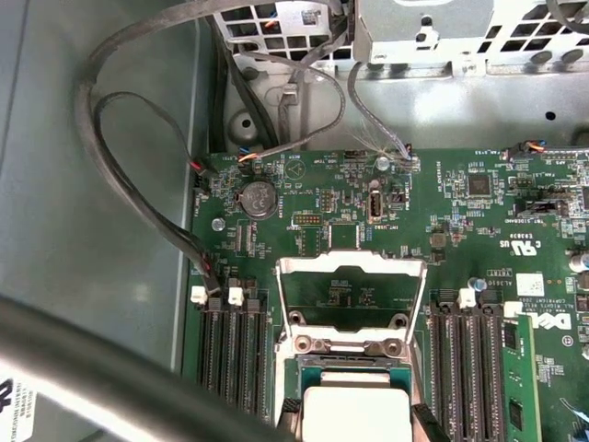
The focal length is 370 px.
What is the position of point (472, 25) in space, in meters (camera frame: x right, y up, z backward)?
(0.063, 0.071, -0.128)

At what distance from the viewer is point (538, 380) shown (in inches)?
7.07

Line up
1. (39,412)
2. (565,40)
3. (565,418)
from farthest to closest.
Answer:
1. (565,40)
2. (565,418)
3. (39,412)

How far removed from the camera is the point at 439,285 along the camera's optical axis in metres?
0.192

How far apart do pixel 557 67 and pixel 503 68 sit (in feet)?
0.098

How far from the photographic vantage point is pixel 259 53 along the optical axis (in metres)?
0.205

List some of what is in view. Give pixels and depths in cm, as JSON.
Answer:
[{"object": "cpu cover", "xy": [350, 258], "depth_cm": 14.4}]

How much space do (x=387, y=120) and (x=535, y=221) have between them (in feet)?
0.329

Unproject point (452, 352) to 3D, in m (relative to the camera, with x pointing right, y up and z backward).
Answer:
(0.080, -0.064, -0.183)

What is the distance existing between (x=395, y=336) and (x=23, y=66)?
18.1cm

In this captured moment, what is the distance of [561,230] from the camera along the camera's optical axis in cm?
18.9

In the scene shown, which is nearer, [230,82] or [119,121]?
[119,121]

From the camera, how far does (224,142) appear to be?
23.6 cm

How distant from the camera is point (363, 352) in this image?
186 millimetres

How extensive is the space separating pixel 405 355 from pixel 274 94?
0.586 feet

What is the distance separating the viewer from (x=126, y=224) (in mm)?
153

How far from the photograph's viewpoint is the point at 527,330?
155mm

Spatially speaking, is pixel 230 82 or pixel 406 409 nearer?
pixel 406 409
